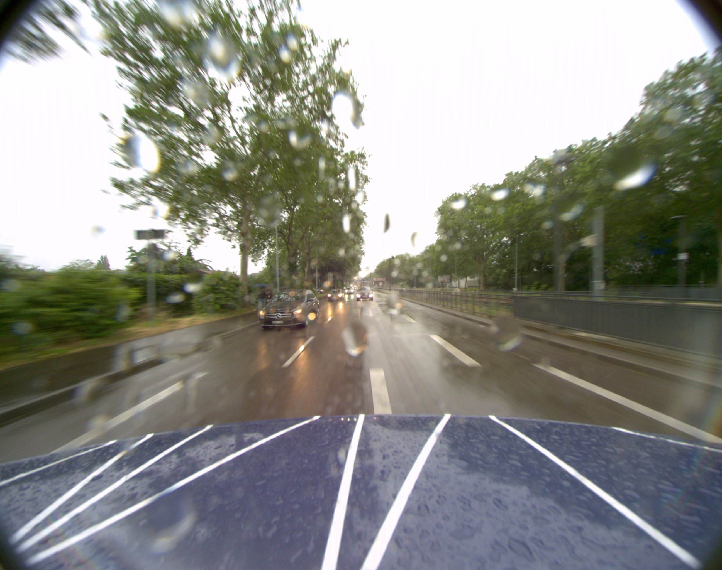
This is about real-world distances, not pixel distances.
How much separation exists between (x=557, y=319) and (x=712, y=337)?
2.82m

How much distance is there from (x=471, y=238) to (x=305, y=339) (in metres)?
44.9

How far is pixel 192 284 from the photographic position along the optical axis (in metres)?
18.0

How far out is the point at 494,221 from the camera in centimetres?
3978

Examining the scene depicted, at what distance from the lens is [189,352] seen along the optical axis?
670 centimetres

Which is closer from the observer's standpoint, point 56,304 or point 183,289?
point 56,304

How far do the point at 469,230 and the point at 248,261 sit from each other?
133 feet

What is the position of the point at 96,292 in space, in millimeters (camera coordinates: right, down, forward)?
(-7104, 130, 6783)

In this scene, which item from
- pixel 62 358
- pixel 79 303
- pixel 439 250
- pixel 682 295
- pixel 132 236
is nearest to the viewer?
pixel 62 358

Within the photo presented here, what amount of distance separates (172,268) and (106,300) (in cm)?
3179

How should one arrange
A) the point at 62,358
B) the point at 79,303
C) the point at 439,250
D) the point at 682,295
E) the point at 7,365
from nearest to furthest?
1. the point at 7,365
2. the point at 62,358
3. the point at 79,303
4. the point at 682,295
5. the point at 439,250

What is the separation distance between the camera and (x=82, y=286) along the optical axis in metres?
6.49

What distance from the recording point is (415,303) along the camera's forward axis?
2140 centimetres

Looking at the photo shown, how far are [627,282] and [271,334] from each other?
45.2m

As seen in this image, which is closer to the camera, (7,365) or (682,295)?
(7,365)

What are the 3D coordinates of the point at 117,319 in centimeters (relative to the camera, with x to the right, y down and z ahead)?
(-691, 90, 714)

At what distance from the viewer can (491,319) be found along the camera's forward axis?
10.1 m

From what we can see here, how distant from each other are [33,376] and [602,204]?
35.8 m

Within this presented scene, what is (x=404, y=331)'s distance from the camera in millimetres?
8984

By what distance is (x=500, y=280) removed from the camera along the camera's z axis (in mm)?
64375

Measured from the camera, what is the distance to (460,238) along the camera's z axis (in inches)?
2044

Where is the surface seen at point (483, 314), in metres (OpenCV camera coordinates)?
(5.42, 1.18, 11.37)

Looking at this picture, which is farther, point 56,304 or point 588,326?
point 56,304
